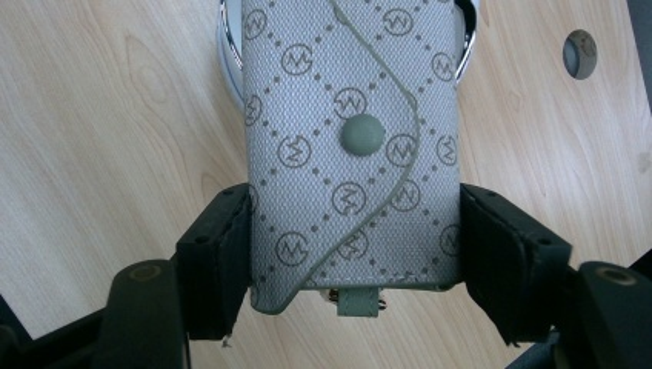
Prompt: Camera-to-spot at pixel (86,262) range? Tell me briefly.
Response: 8.2 inches.

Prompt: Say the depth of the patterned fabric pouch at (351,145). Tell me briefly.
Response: About 3.0 inches.

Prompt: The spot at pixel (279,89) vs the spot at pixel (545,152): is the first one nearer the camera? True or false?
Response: True

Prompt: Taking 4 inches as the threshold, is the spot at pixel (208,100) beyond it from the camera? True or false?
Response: True

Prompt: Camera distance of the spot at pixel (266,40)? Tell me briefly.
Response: Maybe 3.1 inches.

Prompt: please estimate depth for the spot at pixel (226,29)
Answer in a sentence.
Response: That's 6.4 inches.

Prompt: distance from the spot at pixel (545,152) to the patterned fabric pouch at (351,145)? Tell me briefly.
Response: Best guess: 13.0 inches.

